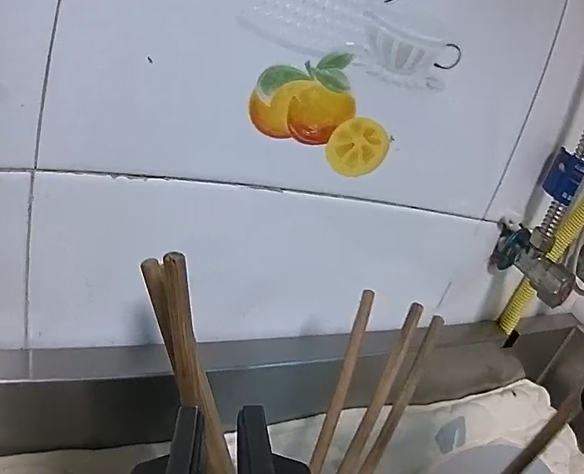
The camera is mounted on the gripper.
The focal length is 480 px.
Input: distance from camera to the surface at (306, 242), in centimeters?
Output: 30.2 centimeters
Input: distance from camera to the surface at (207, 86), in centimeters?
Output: 22.1 centimeters
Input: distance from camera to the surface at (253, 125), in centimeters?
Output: 24.4 centimeters
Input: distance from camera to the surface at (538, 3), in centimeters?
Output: 29.2 centimeters
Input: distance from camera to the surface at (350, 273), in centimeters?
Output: 33.7 centimeters
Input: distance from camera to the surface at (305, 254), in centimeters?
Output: 30.7 centimeters
